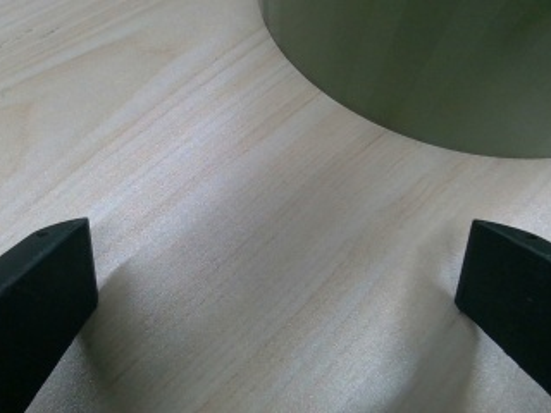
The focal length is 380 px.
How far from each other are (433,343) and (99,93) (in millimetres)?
127

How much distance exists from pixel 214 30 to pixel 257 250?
9.1cm

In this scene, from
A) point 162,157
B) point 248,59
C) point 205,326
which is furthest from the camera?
point 248,59

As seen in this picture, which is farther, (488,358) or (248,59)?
(248,59)

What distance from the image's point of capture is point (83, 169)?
0.111 meters

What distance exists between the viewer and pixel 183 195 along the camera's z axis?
10.9cm

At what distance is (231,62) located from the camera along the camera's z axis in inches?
5.31

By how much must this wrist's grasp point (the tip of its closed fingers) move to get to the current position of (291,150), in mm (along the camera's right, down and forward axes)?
(5, -25, 6)

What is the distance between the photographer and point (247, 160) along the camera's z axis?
0.383ft

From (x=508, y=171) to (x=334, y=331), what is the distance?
76 mm

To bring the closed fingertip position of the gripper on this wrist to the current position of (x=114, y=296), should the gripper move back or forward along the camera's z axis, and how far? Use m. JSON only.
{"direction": "back", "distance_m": 0.019}

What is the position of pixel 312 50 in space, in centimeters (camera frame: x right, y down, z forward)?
(1.2, -5.1, 12.4)

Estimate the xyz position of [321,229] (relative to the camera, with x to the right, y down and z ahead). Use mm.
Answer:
(13, 7, 108)

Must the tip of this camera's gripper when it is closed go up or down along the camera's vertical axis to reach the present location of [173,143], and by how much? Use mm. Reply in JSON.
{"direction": "up", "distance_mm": 28}

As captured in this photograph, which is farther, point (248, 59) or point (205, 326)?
point (248, 59)

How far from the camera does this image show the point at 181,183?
11.1 centimetres

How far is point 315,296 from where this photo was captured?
100 mm

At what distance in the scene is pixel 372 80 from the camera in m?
0.115

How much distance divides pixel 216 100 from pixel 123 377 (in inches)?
3.49

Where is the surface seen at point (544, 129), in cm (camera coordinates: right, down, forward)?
(7.6, -2.2, 11.3)

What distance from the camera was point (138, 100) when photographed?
0.124m

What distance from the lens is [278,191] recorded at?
0.369ft

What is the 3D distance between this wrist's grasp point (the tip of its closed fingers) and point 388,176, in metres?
0.039

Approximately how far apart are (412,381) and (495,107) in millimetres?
76

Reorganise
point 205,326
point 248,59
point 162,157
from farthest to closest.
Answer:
1. point 248,59
2. point 162,157
3. point 205,326

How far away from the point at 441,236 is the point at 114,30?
0.136 meters

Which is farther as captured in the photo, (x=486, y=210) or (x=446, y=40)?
(x=486, y=210)
